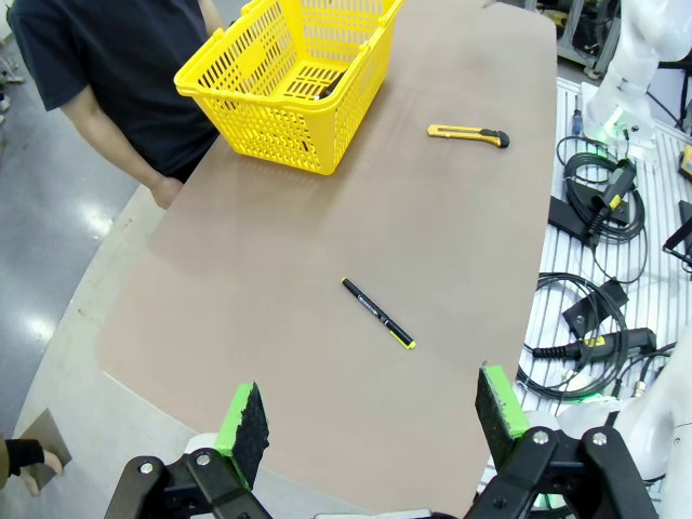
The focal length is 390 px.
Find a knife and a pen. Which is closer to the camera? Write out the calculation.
Knife: at (467, 134), depth ≈ 63.1 cm
Pen: at (378, 314), depth ≈ 51.3 cm
Comparison: 51.3 < 63.1
Closer to the camera: pen
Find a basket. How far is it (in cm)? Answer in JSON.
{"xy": [258, 136], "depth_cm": 56.1}
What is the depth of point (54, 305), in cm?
159.6
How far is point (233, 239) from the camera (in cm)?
58.7
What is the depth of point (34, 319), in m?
1.57
